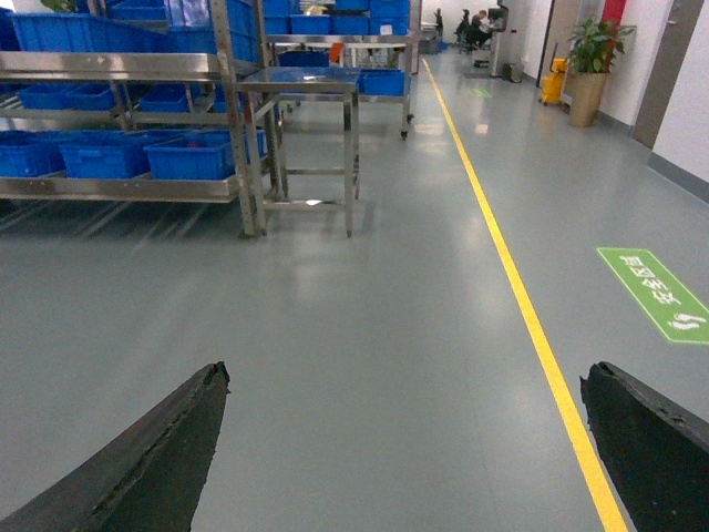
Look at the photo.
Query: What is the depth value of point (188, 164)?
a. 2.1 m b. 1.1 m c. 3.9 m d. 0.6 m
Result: a
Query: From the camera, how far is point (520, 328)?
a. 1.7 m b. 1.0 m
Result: a
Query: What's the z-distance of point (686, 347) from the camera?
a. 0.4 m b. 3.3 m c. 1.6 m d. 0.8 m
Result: c
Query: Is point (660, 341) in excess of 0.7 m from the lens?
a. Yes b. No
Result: a
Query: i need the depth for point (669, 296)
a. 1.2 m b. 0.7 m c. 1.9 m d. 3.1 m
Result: c
